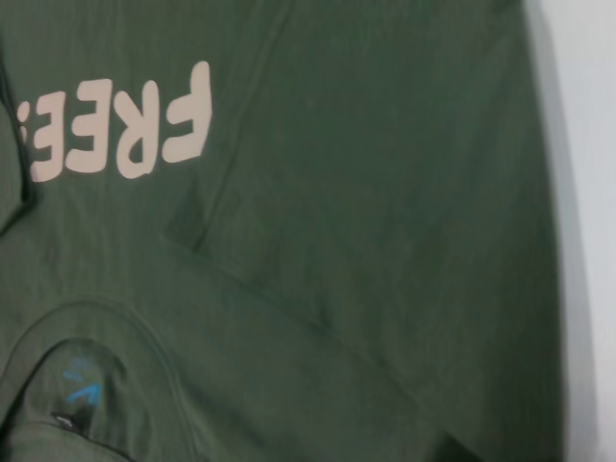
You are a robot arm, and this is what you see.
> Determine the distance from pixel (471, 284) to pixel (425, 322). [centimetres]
About 2.2 cm.
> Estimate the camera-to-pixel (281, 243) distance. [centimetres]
About 24.9 cm.
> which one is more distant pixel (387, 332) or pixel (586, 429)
Pixel (387, 332).
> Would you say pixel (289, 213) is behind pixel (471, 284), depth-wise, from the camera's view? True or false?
True.
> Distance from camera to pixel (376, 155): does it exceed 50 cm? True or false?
False.
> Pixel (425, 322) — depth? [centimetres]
About 20.9 cm.
